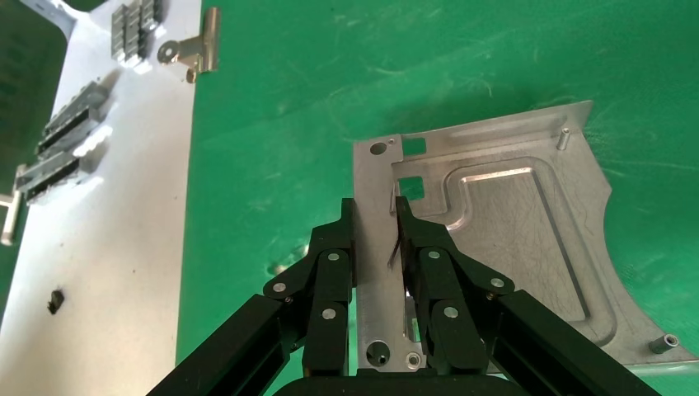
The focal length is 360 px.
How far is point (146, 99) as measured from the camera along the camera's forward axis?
533 millimetres

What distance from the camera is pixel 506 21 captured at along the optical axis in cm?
21.3

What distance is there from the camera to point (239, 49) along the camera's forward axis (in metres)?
0.297

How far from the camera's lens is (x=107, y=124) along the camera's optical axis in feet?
1.818

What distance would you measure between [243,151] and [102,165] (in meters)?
0.391

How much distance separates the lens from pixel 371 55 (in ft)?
0.793

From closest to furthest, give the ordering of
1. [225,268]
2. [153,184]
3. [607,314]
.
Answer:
[607,314]
[225,268]
[153,184]

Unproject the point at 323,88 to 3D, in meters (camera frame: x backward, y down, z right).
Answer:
(-0.249, -0.079, -0.019)

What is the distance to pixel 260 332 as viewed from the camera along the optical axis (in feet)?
0.305

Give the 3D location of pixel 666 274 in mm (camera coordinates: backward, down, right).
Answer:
(-154, 31, 137)

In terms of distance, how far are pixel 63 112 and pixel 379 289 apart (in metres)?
0.678

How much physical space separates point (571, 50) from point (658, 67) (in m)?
0.040

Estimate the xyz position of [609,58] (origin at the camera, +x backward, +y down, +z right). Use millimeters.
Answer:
(-186, -75, 136)

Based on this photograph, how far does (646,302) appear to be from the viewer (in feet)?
0.504

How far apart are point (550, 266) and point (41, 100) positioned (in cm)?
87.8

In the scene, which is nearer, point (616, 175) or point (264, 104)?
point (616, 175)

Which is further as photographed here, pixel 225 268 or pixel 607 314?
pixel 225 268

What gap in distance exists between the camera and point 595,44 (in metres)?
0.190

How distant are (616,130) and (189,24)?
0.578m

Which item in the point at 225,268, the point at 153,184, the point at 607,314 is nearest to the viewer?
the point at 607,314

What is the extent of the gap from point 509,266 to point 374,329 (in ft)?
0.245

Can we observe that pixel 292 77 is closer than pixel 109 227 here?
Yes

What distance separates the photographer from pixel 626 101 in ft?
0.581
